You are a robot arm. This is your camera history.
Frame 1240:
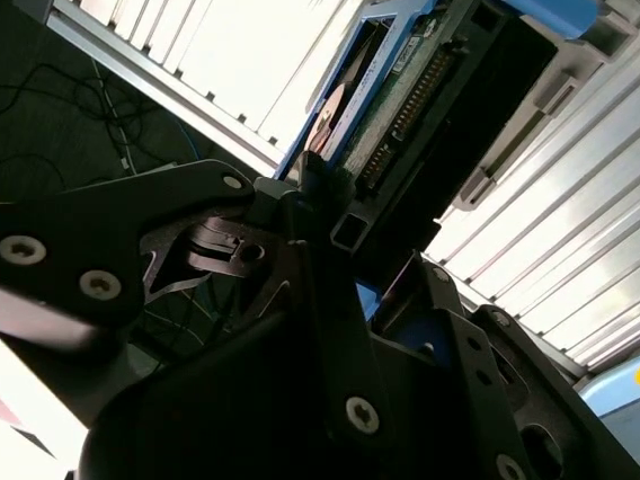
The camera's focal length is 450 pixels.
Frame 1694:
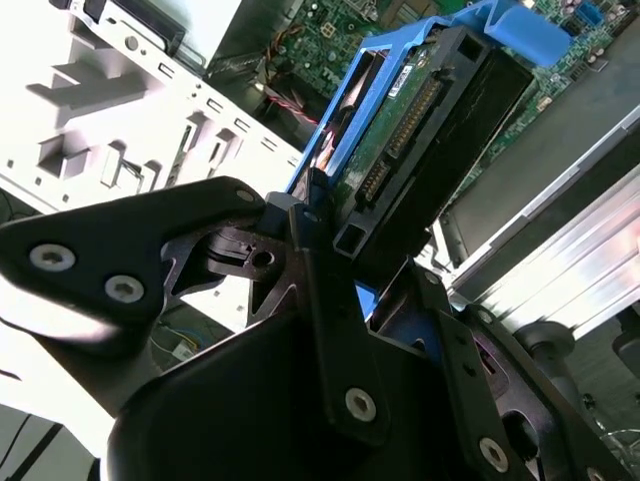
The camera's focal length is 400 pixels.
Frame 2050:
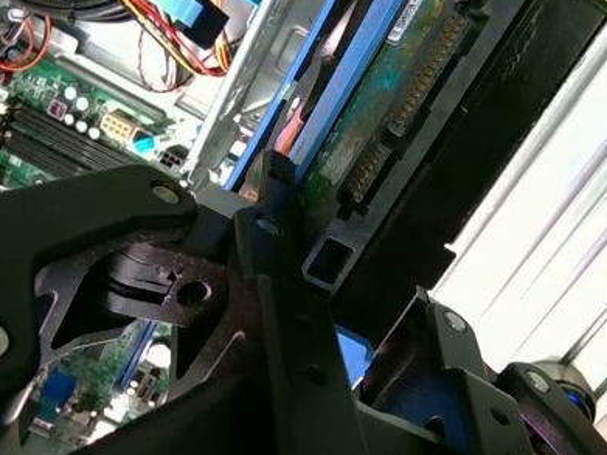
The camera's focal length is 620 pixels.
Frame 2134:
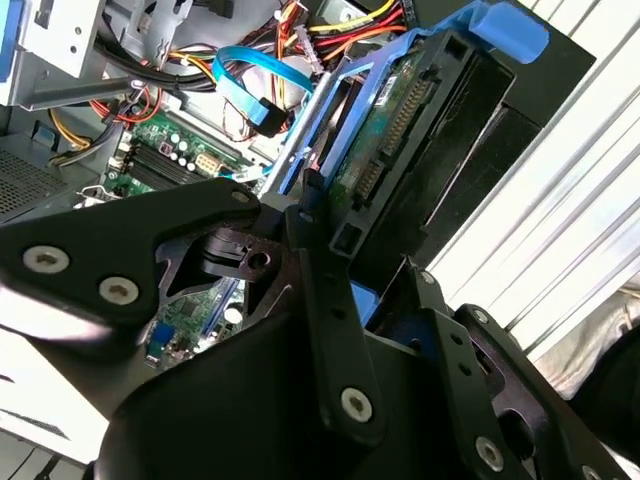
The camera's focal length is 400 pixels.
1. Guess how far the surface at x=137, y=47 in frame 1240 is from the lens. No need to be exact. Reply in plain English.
The scene depth at the surface at x=137, y=47 in frame 1240 is 17 inches.
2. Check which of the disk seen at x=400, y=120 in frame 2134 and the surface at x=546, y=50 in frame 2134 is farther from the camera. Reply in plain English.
Looking at the disk seen at x=400, y=120 in frame 2134 and the surface at x=546, y=50 in frame 2134, the one further back is the surface at x=546, y=50 in frame 2134.
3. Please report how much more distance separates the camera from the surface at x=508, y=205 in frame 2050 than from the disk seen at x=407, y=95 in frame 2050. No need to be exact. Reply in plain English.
Taking the disk seen at x=407, y=95 in frame 2050 as the reference, the surface at x=508, y=205 in frame 2050 is farther away by 13 inches.
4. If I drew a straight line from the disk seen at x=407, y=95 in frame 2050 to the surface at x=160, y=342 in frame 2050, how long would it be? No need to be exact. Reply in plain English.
Measured point to point, the disk seen at x=407, y=95 in frame 2050 and the surface at x=160, y=342 in frame 2050 are 15 inches apart.
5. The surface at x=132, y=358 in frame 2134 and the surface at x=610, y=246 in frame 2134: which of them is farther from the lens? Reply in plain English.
From the camera's viewpoint, the farther of the surface at x=132, y=358 in frame 2134 and the surface at x=610, y=246 in frame 2134 is the surface at x=610, y=246 in frame 2134.
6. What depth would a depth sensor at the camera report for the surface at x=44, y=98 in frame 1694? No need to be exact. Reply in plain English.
The estimated depth of the surface at x=44, y=98 in frame 1694 from the camera is 12 inches.
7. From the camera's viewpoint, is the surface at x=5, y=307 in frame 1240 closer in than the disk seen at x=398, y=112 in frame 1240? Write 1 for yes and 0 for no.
1
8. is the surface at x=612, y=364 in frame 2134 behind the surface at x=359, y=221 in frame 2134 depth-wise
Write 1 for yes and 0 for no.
1
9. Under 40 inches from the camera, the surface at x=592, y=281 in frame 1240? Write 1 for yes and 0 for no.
1
